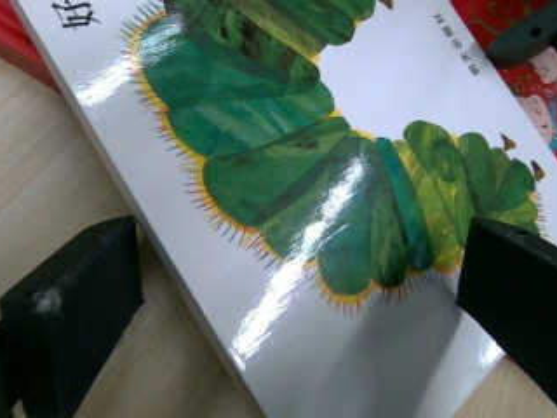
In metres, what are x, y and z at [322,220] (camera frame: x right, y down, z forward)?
(0.010, 0.003, 0.087)

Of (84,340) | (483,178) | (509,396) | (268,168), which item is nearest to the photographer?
(84,340)

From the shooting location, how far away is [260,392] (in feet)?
0.239

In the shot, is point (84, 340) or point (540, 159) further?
point (540, 159)

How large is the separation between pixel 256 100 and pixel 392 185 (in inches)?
1.57

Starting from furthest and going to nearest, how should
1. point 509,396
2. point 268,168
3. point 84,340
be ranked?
point 509,396 → point 268,168 → point 84,340

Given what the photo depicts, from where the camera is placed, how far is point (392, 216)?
9.4 centimetres

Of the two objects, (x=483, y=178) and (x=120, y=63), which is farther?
(x=483, y=178)

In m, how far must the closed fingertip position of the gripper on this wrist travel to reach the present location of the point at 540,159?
0.082

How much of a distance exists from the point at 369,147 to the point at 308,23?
0.037 meters

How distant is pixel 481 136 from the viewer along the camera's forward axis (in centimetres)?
11.4

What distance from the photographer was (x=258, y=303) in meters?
0.077

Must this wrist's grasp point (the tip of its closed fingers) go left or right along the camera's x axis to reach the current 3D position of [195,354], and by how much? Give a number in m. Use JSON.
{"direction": "left", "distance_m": 0.028}

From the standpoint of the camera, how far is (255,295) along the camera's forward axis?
0.077 metres

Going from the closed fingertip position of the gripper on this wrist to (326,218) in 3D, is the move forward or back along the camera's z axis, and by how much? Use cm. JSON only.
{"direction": "back", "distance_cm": 2.6}

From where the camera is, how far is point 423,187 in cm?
10.0

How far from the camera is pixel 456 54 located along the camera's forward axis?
122 mm

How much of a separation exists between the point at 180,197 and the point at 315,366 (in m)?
0.045

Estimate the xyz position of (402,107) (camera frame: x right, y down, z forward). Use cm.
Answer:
(3.4, -2.8, 10.5)

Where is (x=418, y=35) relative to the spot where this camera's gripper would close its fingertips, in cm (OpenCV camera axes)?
(3.7, -6.1, 0.3)

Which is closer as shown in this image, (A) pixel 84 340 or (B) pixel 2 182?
(A) pixel 84 340

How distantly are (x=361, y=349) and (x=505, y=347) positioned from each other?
0.096ft

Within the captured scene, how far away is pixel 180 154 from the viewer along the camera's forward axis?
0.079 meters

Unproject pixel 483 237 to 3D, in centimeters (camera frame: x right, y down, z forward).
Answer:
(4.5, 0.6, 8.4)

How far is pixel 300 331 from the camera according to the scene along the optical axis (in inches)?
3.10

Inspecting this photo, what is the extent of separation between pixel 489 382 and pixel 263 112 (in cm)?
11.6

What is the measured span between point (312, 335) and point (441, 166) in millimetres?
59
